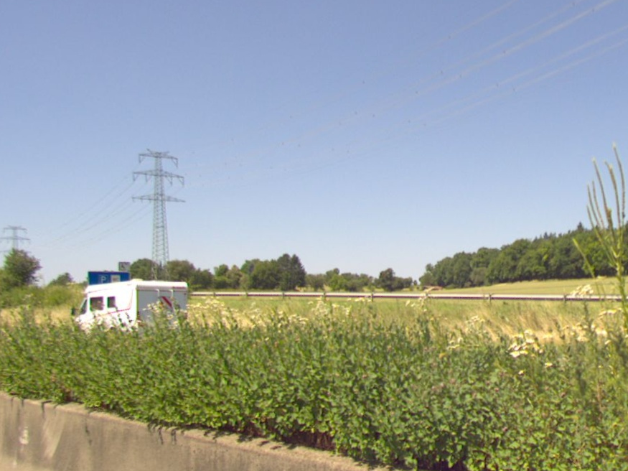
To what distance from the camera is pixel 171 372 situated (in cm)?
429

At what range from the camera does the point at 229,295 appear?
162 feet

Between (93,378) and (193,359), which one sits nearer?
(193,359)

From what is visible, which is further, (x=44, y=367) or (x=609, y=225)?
(x=44, y=367)

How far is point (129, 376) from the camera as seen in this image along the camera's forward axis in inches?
177

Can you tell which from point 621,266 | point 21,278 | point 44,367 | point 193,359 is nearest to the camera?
point 621,266

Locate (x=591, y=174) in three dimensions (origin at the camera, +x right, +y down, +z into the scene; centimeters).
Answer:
(116, -26, 287)

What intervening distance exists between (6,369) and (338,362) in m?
3.44

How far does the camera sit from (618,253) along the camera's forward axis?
2881mm

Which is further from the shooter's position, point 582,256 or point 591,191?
point 582,256

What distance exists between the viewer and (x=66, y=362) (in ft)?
16.7

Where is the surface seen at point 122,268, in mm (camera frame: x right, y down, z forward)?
(-12964, 2393, 53128)

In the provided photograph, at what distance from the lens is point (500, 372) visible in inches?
152

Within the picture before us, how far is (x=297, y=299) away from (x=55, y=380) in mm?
39025

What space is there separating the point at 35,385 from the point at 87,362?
0.70 m

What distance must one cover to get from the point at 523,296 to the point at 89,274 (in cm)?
3207

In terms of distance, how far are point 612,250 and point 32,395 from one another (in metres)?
4.25

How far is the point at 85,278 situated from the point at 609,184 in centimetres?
5147

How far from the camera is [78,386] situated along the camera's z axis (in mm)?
5018

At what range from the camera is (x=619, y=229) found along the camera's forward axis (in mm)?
2894

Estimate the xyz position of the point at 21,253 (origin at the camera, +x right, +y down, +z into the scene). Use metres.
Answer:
(-27.39, 1.92, 75.13)

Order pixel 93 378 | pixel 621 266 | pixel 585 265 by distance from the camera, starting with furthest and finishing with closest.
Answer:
pixel 93 378 → pixel 585 265 → pixel 621 266

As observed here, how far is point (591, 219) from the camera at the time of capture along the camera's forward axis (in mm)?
2965
